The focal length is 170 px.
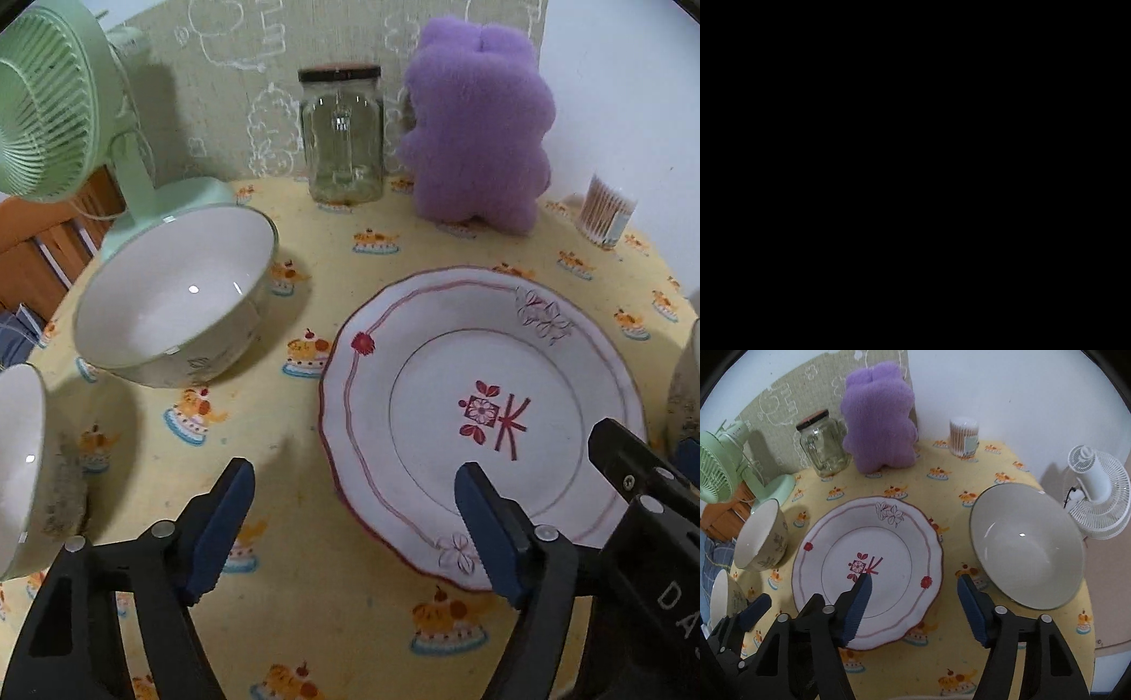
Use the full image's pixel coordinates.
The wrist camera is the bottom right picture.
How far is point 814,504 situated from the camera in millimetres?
268

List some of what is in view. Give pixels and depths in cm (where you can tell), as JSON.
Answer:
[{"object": "wide bowl", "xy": [1026, 552], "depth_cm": 16.7}, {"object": "white fan", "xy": [1096, 496]}]

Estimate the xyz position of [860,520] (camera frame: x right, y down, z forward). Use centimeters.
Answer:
(-7.1, -1.9, 20.9)

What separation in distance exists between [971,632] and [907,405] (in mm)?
329

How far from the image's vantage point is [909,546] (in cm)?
18.6

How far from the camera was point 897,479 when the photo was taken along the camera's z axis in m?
0.270

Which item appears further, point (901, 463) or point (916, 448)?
point (916, 448)

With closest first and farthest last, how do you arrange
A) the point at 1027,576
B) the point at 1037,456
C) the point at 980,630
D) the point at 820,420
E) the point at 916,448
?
the point at 980,630 < the point at 1027,576 < the point at 820,420 < the point at 916,448 < the point at 1037,456

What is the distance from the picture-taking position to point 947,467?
0.276 meters

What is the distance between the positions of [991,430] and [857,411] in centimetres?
31.2

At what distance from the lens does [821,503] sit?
0.268 meters

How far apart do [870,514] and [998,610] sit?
18.1 centimetres

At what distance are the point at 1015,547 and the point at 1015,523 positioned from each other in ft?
0.105

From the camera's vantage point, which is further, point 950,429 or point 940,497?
point 950,429

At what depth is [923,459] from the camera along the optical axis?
0.978 ft

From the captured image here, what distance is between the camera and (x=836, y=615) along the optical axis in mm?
70

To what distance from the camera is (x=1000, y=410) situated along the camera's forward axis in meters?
0.272

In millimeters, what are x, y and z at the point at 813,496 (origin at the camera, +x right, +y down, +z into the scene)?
(-201, -77, 283)
